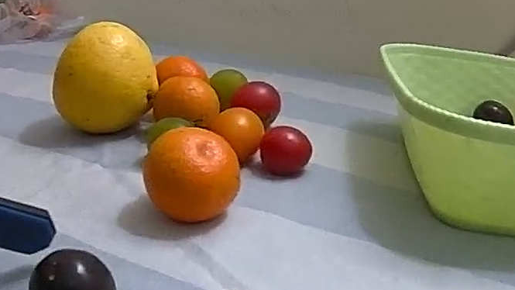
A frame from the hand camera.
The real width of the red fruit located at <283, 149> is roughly 2.6 centimeters.
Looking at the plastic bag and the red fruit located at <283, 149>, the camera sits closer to the red fruit.
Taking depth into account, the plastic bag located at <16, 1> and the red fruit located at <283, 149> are 47.7 centimeters apart.
